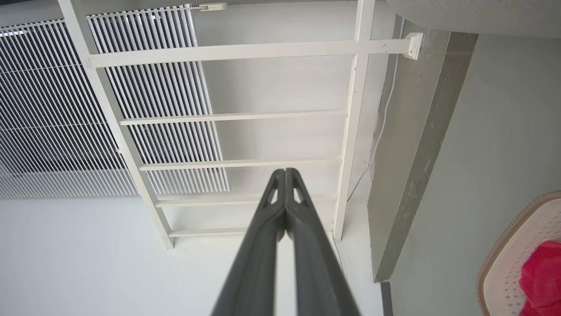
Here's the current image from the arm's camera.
Query: How far does the camera sit from point (213, 236)?
A. 196.3 cm
B. 111.2 cm
Result: B
Query: How far away from the viewer does point (328, 67) sit?
A. 135.4 cm
B. 92.5 cm
C. 198.3 cm
Result: B
Query: Camera-wise, point (70, 285) or point (81, 52), which is closer?
A. point (81, 52)
B. point (70, 285)
Result: A
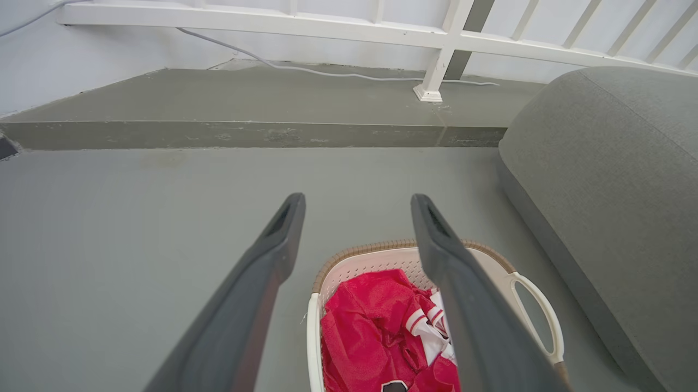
Query: How far does the camera sit from point (633, 152)?
A. 18.5 cm
B. 36.1 cm
C. 70.5 cm
D. 137.5 cm
Result: B
Query: How far away from the viewer does point (151, 363) sit?
A. 35.5 cm
B. 21.0 cm
Result: A
Query: Camera-wise, point (288, 140) or point (241, 285), which is closer?
A. point (241, 285)
B. point (288, 140)
Result: A
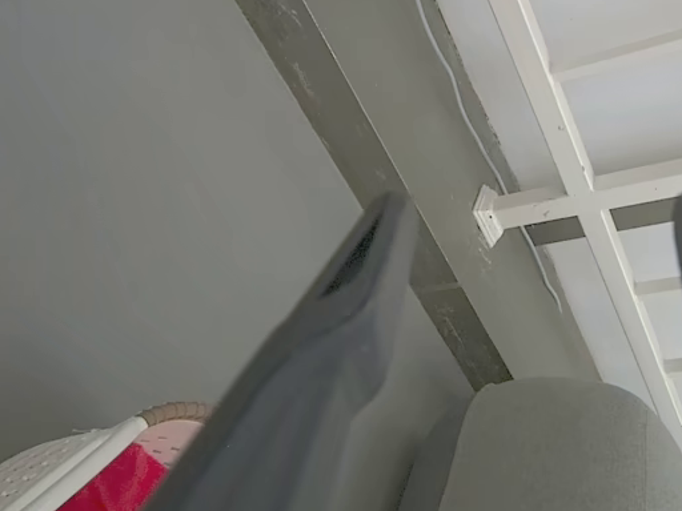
Query: How far does the camera sit from point (378, 69)?
A. 16.8 cm
B. 28.3 cm
C. 47.9 cm
D. 81.0 cm
Result: D
Query: How far away from the viewer does point (67, 362) sit?
A. 54.5 cm
B. 33.0 cm
Result: A
Query: Camera-wise, point (574, 47) or point (40, 182), which is closer?
A. point (40, 182)
B. point (574, 47)
Result: A
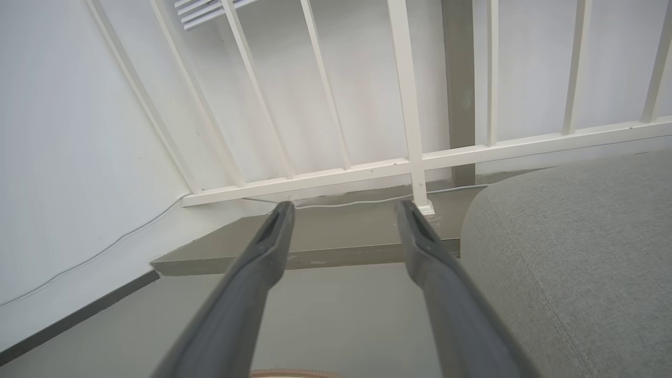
Query: How far does the camera sit from point (596, 321)?
A. 31.6 cm
B. 20.6 cm
Result: B
Query: How far away from the viewer does point (100, 291) sit?
A. 737.6 cm
B. 90.5 cm
C. 182.1 cm
D. 366.5 cm
Result: B
Query: Camera-wise, point (50, 97) or point (518, 270), which is closer?
A. point (518, 270)
B. point (50, 97)
Result: A
